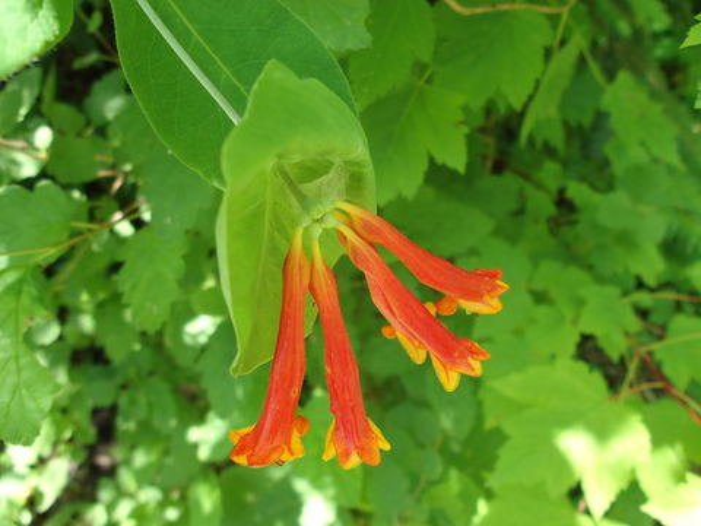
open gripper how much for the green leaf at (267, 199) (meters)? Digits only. 0.020
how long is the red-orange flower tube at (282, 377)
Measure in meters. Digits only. 0.034
